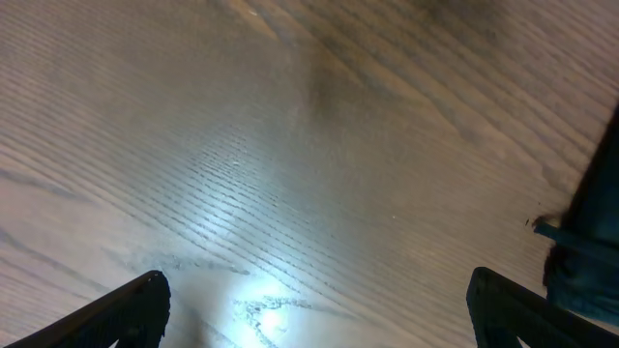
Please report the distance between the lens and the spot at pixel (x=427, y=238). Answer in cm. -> Somewhere near 26.9 centimetres.
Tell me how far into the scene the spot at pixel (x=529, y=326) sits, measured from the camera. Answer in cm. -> About 6.6 centimetres.
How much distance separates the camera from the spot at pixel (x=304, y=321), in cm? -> Around 28.2 centimetres.
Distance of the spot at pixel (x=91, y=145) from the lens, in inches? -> Roughly 9.8 inches.
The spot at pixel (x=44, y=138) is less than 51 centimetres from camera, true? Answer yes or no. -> Yes
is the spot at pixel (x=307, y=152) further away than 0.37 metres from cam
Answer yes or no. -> No
